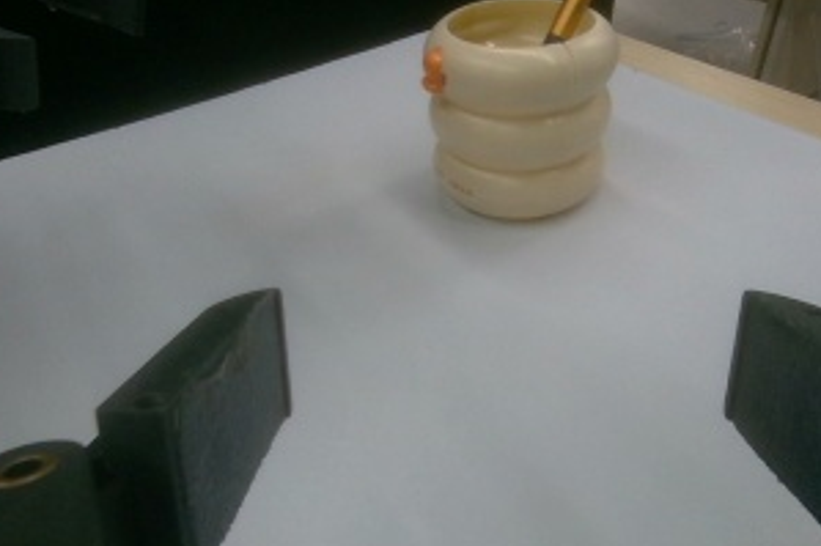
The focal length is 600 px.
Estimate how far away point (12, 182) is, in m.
0.41
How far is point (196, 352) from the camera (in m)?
0.08
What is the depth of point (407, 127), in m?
0.44
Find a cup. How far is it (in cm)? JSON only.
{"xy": [520, 105], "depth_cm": 29.5}
